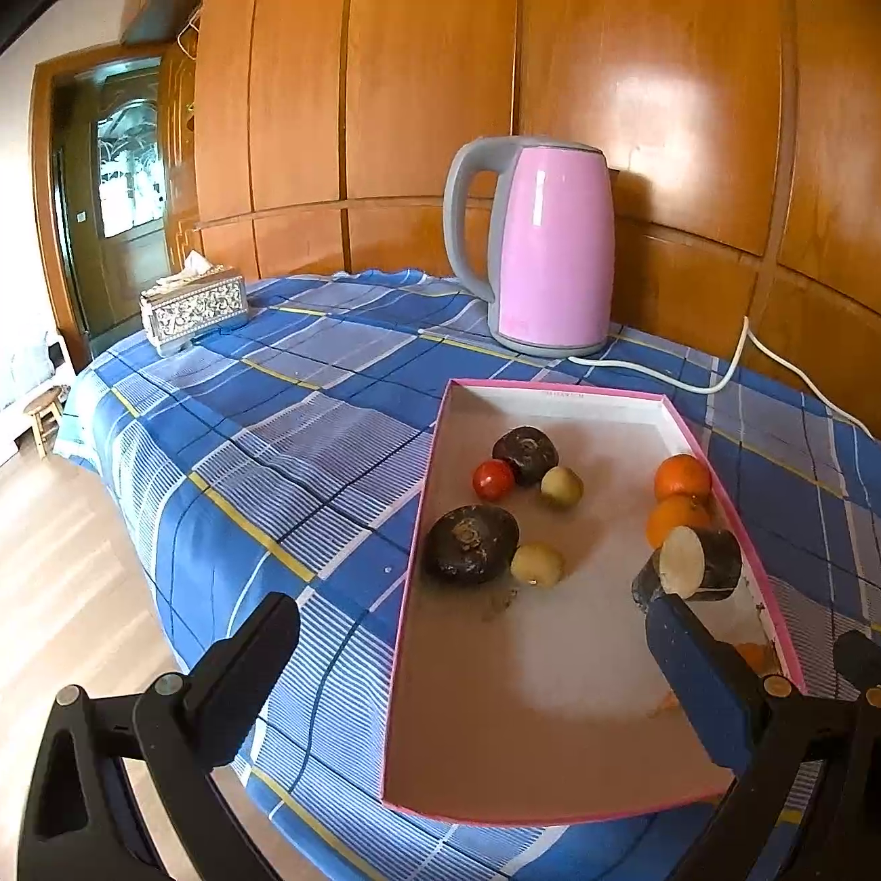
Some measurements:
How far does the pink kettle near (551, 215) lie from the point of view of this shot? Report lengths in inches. Approximately 13.9 inches.
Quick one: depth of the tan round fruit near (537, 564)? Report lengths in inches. Roughly 7.9 inches.
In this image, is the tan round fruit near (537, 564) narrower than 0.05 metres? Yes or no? yes
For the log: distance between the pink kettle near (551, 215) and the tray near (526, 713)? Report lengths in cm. Somewhere around 41.4 centimetres.
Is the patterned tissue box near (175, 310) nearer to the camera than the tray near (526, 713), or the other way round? The tray is nearer.
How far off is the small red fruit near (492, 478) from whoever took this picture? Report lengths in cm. 25.4 centimetres.
